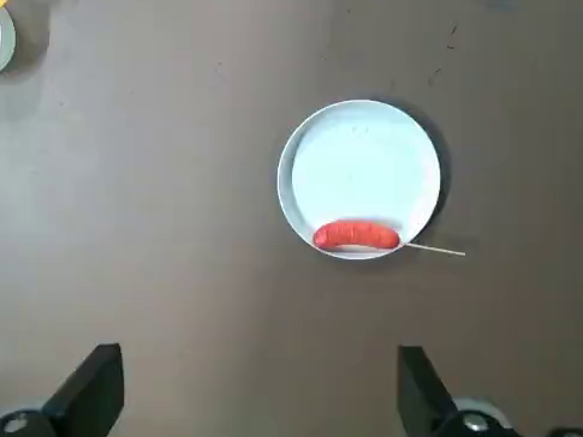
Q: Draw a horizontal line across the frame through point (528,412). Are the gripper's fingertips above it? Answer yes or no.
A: yes
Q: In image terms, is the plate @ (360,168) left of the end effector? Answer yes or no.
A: no
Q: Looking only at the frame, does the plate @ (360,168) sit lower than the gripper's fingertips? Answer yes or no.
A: no
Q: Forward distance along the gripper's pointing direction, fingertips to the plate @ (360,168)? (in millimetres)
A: roughly 389 millimetres
